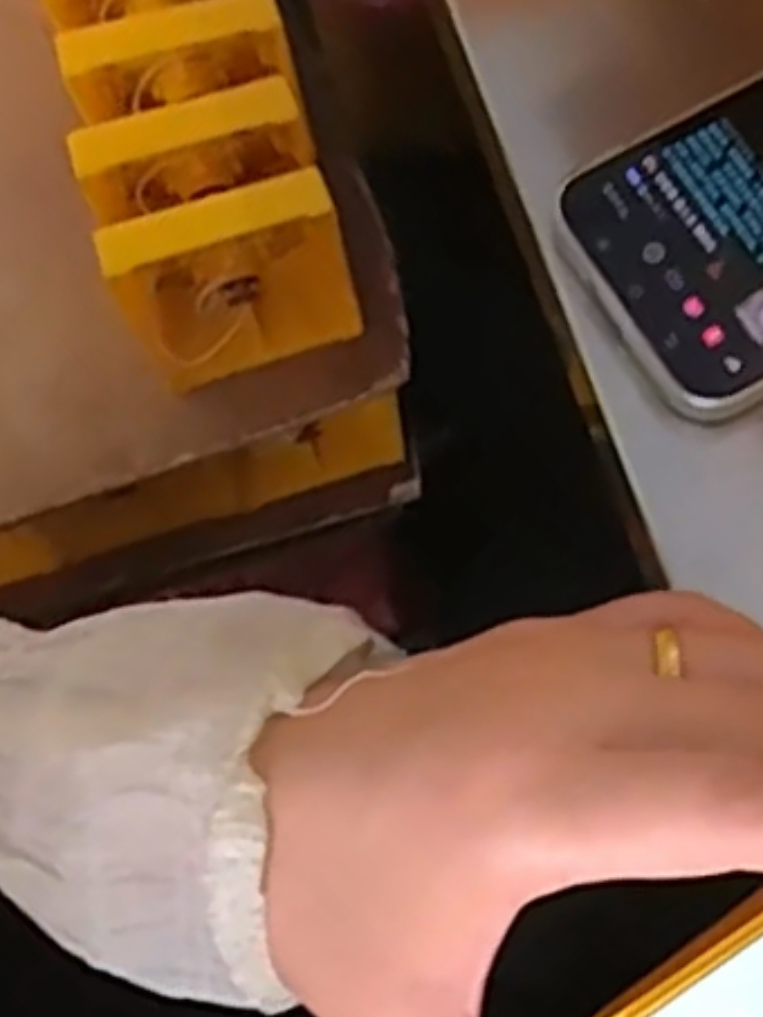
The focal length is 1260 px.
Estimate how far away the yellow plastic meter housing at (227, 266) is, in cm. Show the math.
Endpoints: (123, 315), (346, 251)
True span ≈ 8.6 cm
Span in pixels = √((346 − 123)² + (315 − 251)²) = 232 px
Depth = focal length × true span ÷ span in pixels = 1260 × 8.6 ÷ 232 = 46.7 cm
